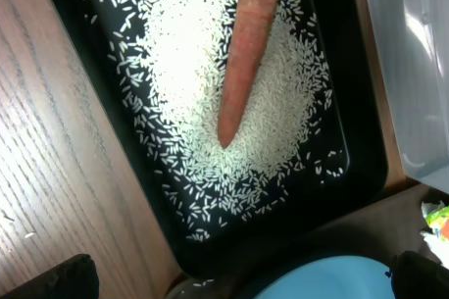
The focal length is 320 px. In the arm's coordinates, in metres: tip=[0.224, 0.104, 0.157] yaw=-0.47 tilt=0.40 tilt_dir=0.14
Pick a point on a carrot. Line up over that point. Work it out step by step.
Carrot: pixel (256, 8)
Going straight down, the gripper lands at: (172, 153)
Error right in the picture ≈ 0.055 m
Error up in the picture ≈ 0.103 m
Picture right, in the arm's axes = (cos(yaw), sin(yaw)) = (cos(-0.47), sin(-0.47)) = (0.892, -0.453)
Picture up, in the arm's axes = (-sin(yaw), cos(yaw)) = (0.453, 0.892)
Move = error right × picture right + error up × picture up = 0.055 × (0.892, -0.453) + 0.103 × (0.453, 0.892) = (0.096, 0.067) m
Goal = tip + move = (0.224, 0.104) + (0.096, 0.067) = (0.320, 0.171) m
Length of the move = √(0.096² + 0.067²) = 0.117 m
Lined up to begin with (within 0.02 m)? 0.117 ≥ 0.02, so no
